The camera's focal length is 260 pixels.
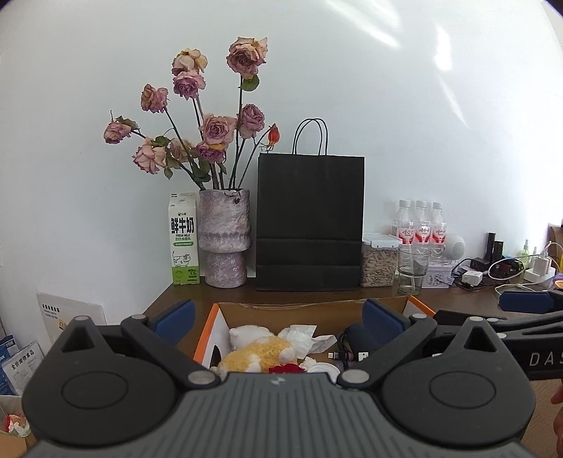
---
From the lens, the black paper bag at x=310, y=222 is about 0.61 m away.
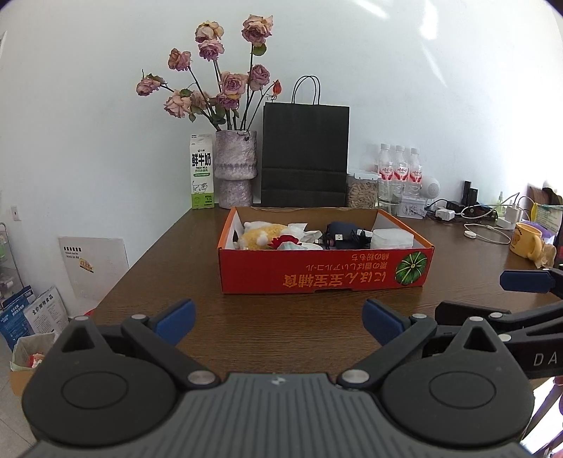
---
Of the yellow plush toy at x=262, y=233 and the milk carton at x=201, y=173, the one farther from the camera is the milk carton.
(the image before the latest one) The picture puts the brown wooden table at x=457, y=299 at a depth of 0.52 m.
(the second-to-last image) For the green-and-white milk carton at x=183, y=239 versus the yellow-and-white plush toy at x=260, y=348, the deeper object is the green-and-white milk carton.
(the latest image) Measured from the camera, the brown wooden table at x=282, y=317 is 0.32 m away.
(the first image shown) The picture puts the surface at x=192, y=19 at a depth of 0.59 m.
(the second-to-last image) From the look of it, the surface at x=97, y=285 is 0.74 m from the camera.
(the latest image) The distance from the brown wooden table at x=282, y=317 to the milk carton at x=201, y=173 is 0.58 m.
